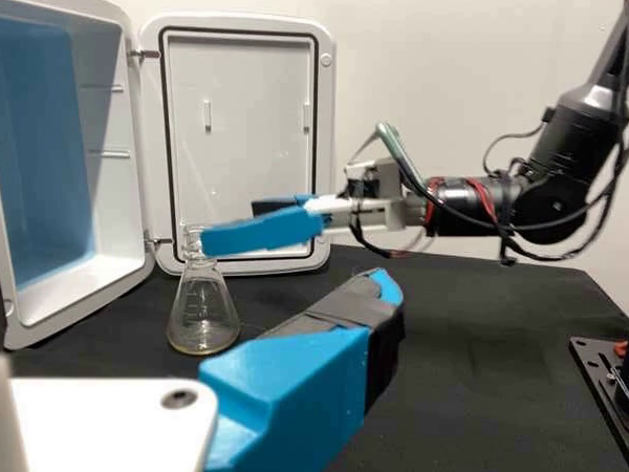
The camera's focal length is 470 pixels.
From the camera, how far is point 460,302? In mm, please. No need to be exact.
Answer:
652 mm
What's farther from the viewpoint: point 485,381 or point 307,146?
Answer:
point 307,146
Which is further into the scene, point 298,175 or point 469,400?
Answer:
point 298,175
